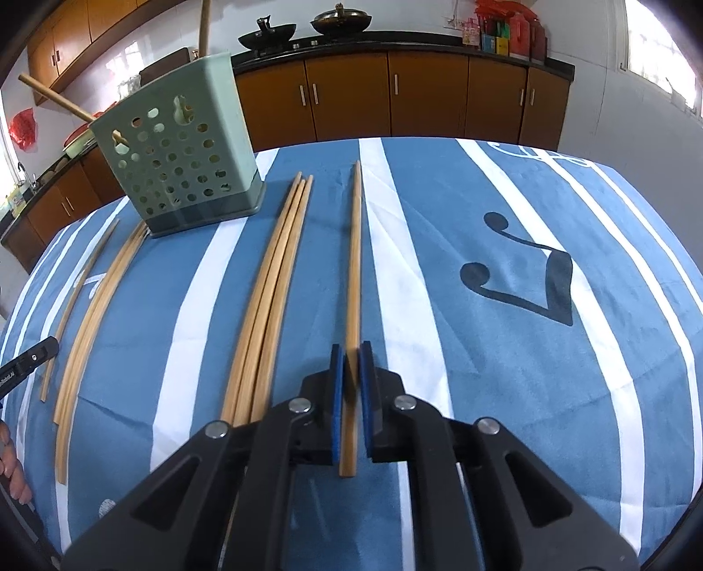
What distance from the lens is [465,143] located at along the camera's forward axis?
294mm

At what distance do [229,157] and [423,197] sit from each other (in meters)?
0.161

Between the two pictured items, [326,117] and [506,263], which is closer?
[506,263]

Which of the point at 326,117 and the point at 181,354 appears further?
the point at 326,117

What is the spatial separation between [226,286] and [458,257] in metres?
0.154

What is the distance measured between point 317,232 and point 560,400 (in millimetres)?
190

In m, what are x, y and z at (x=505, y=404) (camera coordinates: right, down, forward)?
(0.074, 0.056, 0.104)

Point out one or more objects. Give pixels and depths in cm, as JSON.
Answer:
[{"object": "green holder", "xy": [185, 166], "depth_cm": 17.1}]

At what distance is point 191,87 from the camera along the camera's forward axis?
121 mm

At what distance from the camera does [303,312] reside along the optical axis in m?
0.149

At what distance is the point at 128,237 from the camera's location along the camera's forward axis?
0.233 meters

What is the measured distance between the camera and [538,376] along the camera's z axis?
109 millimetres

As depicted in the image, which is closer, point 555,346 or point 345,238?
point 555,346

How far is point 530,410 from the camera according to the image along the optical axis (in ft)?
0.326

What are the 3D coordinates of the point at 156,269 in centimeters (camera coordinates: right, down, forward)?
(-16.7, -1.5, 18.9)

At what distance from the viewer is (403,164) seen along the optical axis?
0.836ft

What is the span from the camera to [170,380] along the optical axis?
4.92 inches

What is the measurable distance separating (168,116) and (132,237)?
155 mm
